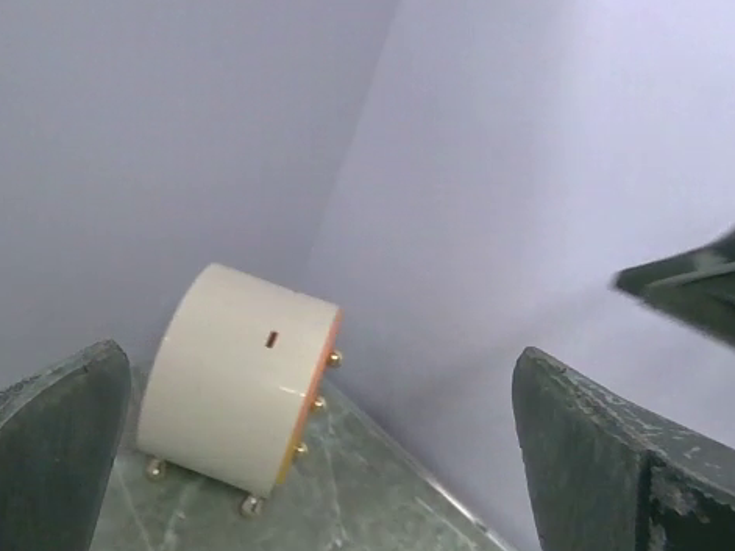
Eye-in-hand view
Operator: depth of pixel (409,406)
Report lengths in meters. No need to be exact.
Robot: 1.06
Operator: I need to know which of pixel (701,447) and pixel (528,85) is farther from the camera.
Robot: pixel (528,85)
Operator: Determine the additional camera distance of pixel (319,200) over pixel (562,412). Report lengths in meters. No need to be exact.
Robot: 0.96
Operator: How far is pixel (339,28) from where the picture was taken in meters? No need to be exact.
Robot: 0.90
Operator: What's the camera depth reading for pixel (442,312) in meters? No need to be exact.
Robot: 0.99
